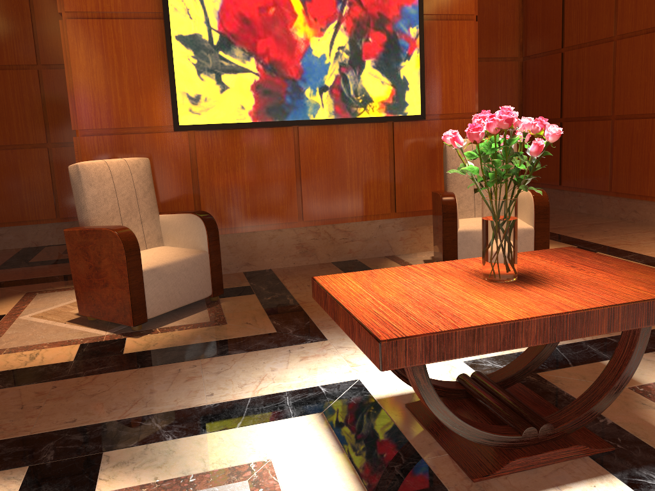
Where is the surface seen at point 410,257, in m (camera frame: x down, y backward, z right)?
(0.29, -4.75, 0.69)

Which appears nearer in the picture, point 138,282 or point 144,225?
point 138,282

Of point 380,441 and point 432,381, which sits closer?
point 380,441

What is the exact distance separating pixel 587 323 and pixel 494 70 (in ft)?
20.2

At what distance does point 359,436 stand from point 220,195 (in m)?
2.69

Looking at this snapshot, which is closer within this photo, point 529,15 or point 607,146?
point 607,146

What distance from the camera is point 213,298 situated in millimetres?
3732

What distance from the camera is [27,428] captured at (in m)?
2.19

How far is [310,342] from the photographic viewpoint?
2.93 metres

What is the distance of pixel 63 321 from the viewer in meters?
3.48

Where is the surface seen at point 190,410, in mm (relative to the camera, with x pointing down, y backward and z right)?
(752, -2265, -548)

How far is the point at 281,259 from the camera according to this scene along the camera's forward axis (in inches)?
180

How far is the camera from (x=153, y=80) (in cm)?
410

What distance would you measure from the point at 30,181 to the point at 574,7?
20.4 ft

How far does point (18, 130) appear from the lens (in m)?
5.86

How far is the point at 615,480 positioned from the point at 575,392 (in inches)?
22.7

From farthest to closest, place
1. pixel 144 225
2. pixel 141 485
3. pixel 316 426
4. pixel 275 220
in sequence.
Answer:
1. pixel 275 220
2. pixel 144 225
3. pixel 316 426
4. pixel 141 485

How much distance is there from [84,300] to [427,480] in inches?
95.9

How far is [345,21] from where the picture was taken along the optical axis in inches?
171

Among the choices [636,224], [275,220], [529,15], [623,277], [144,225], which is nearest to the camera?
[623,277]

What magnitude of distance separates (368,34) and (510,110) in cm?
289

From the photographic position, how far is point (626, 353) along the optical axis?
1.90 meters

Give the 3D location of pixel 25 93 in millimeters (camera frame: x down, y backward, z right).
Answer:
(-1328, -5825, -3106)
